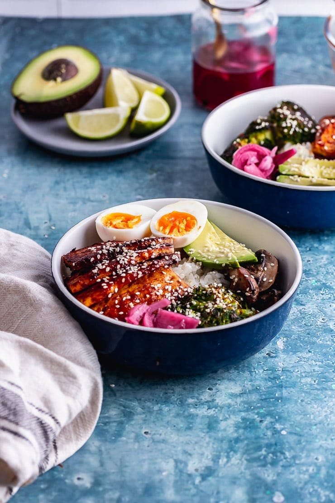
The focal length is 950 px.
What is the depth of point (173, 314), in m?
0.654
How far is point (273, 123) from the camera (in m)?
0.840
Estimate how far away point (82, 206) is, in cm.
83.6
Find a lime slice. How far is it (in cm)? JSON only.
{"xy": [98, 122], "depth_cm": 90.9}
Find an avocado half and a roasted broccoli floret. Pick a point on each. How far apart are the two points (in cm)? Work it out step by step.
Avocado half: at (57, 81), depth ≈ 92.1 cm
Roasted broccoli floret: at (212, 306), depth ≈ 66.0 cm
Offset in the image plane ≈ 24.6 cm
Depth offset = 92.1 − 66.0 = 26.1 cm
Total distance = √(offset in the image plane² + depth offset²) = √(24.6² + 26.1²) = 35.9 cm
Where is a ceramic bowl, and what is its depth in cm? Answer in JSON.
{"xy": [198, 339], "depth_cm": 63.4}
